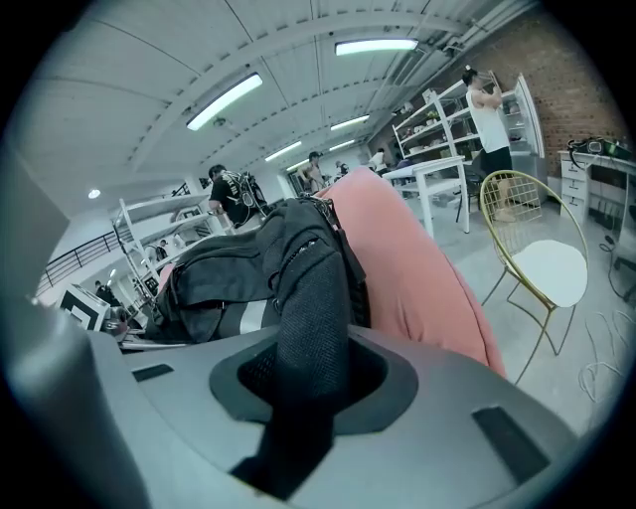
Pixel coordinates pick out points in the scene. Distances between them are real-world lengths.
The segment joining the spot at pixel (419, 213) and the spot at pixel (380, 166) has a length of 3.11 m.
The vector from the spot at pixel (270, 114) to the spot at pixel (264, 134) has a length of 0.84 m.
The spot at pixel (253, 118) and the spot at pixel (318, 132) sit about 2.63 m from each other.
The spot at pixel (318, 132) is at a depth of 4.29 m.
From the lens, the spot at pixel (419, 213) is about 2.13 m away.
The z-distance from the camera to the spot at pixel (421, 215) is 2.03 m.
